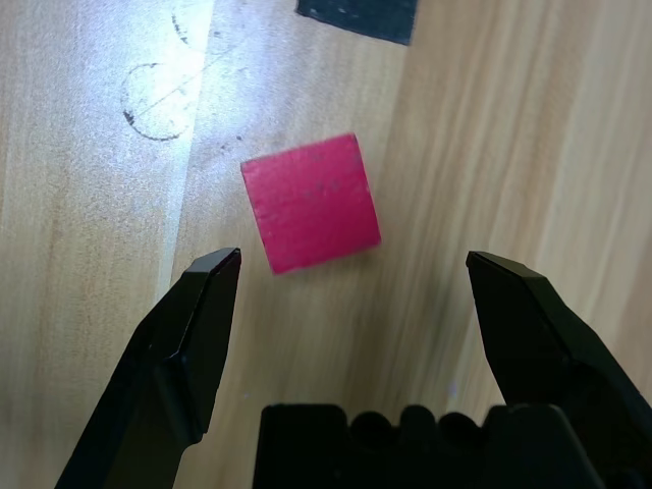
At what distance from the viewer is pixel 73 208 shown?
0.485ft

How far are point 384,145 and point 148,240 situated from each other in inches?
3.85

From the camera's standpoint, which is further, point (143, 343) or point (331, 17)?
point (331, 17)

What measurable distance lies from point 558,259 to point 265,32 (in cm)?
14.7

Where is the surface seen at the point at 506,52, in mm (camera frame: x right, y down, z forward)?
(72, -74, 153)

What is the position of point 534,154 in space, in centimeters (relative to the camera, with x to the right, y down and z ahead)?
(8.5, -3.6, 15.9)

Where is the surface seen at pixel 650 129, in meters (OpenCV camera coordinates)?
(0.133, -0.046, 0.160)

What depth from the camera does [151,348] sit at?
3.11 inches

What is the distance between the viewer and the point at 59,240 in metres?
0.148

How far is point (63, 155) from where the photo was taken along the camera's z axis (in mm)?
146

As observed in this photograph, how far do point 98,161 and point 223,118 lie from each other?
0.049 m

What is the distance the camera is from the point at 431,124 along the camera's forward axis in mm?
156

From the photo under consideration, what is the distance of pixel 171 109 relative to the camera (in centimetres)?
14.9

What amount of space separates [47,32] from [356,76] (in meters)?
0.112

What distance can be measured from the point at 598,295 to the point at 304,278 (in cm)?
12.4

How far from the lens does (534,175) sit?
160 millimetres

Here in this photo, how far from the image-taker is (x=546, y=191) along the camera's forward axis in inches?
6.31

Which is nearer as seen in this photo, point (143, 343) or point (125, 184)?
point (143, 343)

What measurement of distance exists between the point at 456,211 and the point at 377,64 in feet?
0.213

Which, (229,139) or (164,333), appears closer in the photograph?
(164,333)

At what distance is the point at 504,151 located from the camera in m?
0.158
